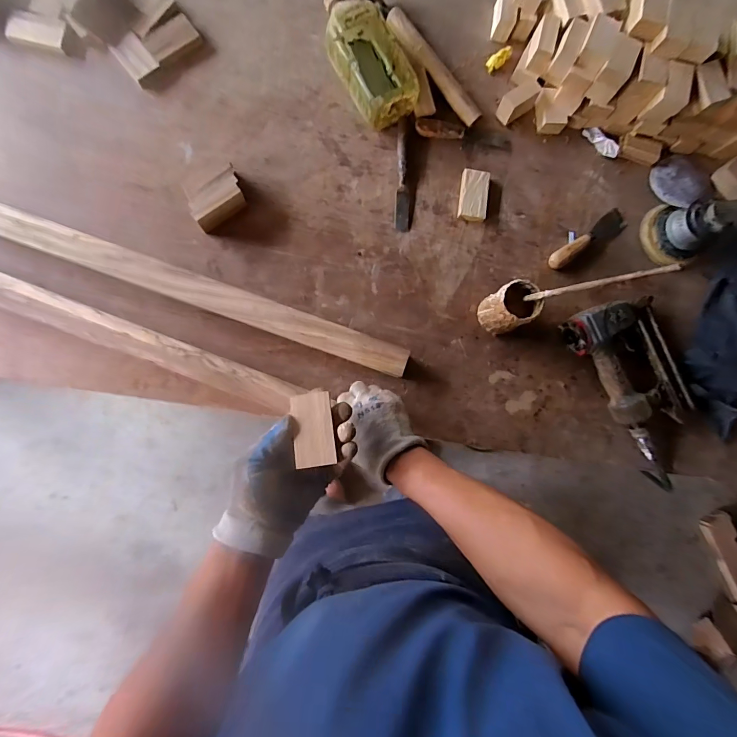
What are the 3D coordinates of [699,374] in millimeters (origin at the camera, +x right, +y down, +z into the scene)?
(558, 11, 642)

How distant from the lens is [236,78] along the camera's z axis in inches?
24.62

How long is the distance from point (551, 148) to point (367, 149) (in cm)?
32.5

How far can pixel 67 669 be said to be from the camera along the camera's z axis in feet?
3.85

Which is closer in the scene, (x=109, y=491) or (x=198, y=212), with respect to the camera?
(x=198, y=212)

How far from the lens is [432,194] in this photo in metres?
0.65

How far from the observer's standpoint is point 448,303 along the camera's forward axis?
2.097 ft

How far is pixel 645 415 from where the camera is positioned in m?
0.60

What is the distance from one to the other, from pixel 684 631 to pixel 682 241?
153.8cm

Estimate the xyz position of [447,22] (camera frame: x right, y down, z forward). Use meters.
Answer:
(0.138, -0.606, 0.668)

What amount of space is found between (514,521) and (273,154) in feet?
2.09

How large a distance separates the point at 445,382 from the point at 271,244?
36.1cm

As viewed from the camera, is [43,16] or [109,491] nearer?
[43,16]

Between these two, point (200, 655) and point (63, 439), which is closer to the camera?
point (200, 655)

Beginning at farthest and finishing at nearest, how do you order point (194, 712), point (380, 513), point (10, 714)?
point (10, 714) → point (380, 513) → point (194, 712)

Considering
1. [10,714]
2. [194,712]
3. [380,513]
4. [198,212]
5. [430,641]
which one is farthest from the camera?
[10,714]

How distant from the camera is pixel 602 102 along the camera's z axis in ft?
2.03

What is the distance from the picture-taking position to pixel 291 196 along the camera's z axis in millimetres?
622

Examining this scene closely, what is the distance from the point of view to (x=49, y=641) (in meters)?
1.18

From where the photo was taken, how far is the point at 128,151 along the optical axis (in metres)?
0.60

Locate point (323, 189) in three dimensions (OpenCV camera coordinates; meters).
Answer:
(-0.074, -0.296, 0.631)

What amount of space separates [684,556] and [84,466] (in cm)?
217.3

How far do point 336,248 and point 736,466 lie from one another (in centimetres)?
78.2
